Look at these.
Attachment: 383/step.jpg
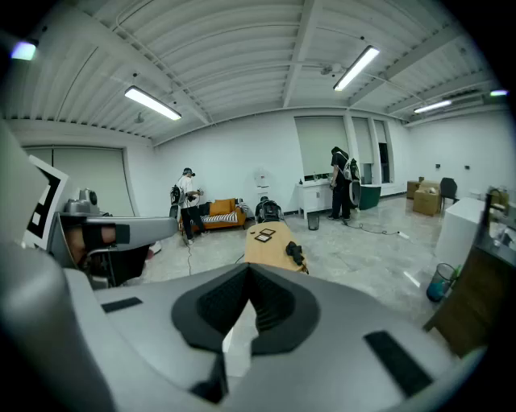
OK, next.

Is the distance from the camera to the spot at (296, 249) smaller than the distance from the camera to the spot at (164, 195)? yep
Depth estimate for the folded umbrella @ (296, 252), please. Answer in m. 0.83 meters
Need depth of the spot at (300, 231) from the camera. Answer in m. 2.08 meters
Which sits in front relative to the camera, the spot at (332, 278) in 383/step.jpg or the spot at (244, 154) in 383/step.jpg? the spot at (332, 278) in 383/step.jpg
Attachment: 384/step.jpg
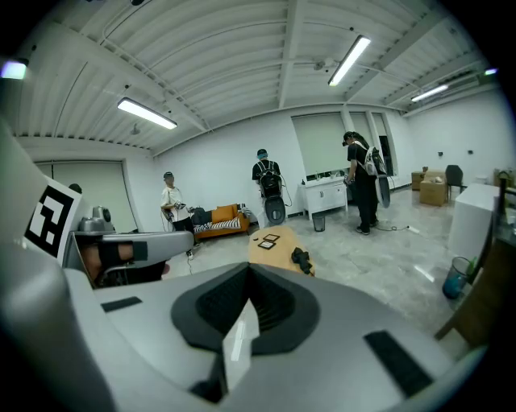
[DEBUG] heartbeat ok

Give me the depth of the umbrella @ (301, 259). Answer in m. 0.74 meters
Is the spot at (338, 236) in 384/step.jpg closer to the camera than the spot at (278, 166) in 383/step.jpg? yep
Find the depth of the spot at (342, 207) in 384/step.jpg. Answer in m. 2.61 meters
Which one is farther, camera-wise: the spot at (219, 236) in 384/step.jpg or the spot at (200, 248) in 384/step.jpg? the spot at (219, 236) in 384/step.jpg
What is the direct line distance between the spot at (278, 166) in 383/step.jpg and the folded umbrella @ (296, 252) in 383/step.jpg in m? 2.35 meters
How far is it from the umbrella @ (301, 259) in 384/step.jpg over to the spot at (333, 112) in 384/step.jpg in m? 3.83 meters
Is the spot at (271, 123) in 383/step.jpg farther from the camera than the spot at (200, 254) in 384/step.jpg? yep
